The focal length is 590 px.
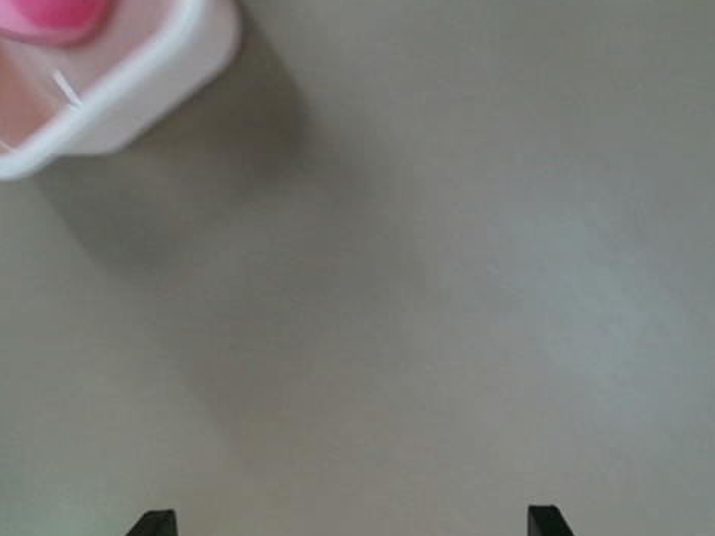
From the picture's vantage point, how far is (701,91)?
0.47 meters

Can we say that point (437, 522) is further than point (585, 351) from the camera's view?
Yes

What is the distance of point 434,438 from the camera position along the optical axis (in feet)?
1.76

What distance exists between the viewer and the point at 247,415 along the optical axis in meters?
0.56

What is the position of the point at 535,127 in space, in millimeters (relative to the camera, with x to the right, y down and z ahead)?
(148, -116, 491)

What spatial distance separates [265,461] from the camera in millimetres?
568

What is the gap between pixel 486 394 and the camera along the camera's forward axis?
52.4 centimetres

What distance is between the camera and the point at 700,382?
0.49 m

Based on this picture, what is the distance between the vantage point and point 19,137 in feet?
1.57

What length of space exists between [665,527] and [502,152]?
1.215ft

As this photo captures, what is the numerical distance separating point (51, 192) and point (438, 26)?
380mm

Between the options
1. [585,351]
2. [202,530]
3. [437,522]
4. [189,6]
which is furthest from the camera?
[202,530]

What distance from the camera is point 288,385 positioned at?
55.4cm

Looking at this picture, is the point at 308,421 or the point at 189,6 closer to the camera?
the point at 189,6

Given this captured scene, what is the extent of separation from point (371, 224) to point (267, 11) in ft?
0.65

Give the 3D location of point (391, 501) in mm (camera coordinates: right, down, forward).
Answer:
(32, 223, 552)

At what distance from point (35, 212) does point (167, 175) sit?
5.36 inches

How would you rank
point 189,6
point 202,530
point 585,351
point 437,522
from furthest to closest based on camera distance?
point 202,530 > point 437,522 > point 585,351 > point 189,6

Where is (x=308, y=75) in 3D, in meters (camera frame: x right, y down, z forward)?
(-0.041, -0.163, 0.517)

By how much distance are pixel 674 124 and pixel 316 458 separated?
43.0 cm

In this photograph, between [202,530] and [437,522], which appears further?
[202,530]

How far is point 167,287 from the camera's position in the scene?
1.843 feet

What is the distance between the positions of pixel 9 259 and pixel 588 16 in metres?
0.56
